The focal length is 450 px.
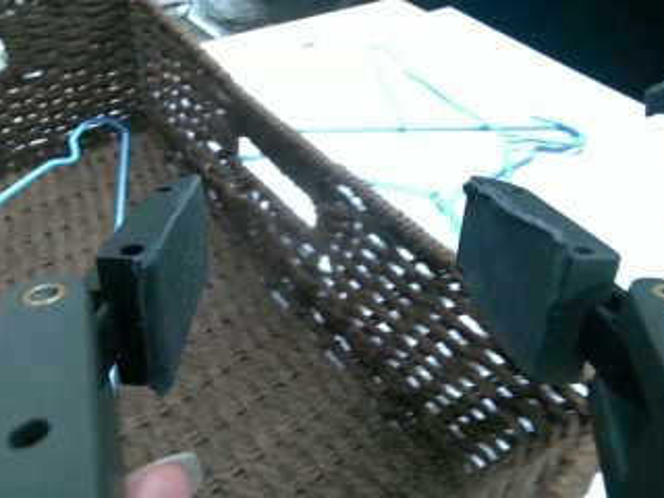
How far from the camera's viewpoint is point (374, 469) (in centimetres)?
23.3

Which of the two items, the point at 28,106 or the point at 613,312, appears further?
the point at 28,106

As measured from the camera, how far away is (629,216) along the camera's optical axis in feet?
1.38

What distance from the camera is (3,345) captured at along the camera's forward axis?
61mm

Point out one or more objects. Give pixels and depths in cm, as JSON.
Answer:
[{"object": "basket wall", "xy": [382, 281], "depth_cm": 21.9}]

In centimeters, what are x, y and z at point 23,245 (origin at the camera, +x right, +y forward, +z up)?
(-20.3, 28.2, 0.2)

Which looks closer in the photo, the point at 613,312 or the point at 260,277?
the point at 613,312

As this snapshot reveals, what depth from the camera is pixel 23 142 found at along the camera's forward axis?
332 millimetres

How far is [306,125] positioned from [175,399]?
0.930 ft

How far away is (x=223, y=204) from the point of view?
0.31 meters

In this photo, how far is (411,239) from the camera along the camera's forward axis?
19.4 centimetres

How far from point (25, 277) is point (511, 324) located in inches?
11.24

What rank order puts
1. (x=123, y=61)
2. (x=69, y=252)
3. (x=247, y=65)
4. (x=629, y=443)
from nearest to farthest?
(x=629, y=443) → (x=69, y=252) → (x=123, y=61) → (x=247, y=65)

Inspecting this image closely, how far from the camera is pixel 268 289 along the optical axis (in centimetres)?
29.5

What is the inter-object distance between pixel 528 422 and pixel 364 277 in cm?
9.4

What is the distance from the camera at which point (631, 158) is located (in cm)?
48.5

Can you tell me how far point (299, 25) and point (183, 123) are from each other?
14.44 inches

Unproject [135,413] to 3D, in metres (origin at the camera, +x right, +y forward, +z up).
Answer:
(-0.102, 0.228, -0.086)
